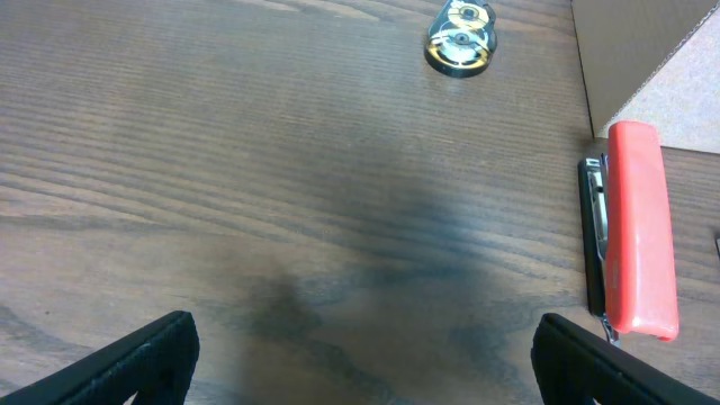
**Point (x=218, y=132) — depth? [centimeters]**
21.9 centimeters

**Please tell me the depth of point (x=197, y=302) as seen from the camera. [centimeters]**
17.4 centimeters

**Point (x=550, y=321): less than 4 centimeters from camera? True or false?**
false

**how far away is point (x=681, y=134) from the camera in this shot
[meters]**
0.200 meters

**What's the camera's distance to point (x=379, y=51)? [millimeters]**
253 millimeters

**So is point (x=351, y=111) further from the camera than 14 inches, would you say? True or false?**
false

